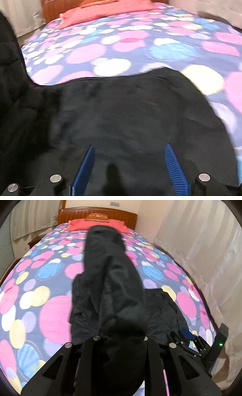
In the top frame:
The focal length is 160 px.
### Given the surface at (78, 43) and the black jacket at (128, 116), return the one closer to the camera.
The black jacket at (128, 116)

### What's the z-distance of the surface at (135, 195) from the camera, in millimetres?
120 millimetres

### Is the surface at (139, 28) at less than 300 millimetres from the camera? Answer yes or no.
No

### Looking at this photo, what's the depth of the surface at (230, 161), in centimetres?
12.4 centimetres

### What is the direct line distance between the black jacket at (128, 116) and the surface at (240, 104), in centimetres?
21.2 centimetres

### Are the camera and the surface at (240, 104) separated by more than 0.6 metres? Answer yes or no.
No

